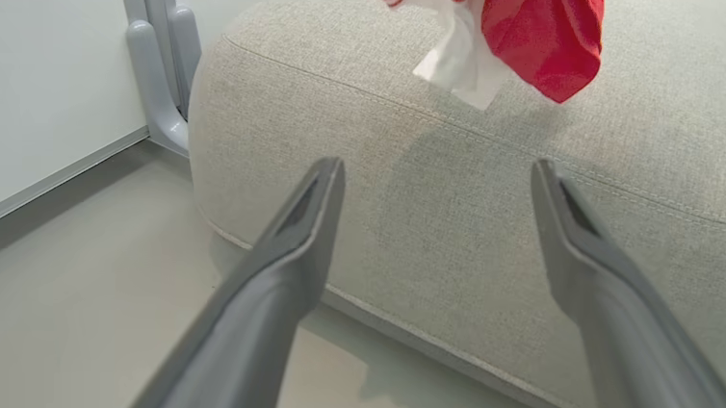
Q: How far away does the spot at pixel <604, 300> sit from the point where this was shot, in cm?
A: 7.2 cm
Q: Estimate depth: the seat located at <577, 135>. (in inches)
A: 13.1 in
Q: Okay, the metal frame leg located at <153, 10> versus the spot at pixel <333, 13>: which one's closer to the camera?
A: the spot at pixel <333, 13>
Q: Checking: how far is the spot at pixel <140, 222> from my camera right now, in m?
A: 0.693 m
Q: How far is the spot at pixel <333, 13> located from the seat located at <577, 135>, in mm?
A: 249 mm
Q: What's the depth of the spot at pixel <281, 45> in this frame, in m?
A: 0.419 m
